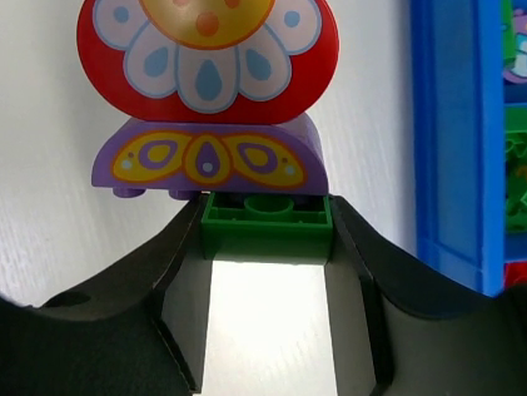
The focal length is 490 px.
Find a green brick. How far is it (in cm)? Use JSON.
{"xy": [263, 227], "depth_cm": 12.3}
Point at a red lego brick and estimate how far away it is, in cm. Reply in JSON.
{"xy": [520, 273], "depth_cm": 30.0}
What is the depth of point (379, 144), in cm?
30.6
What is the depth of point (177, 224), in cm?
11.8
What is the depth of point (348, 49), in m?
0.299
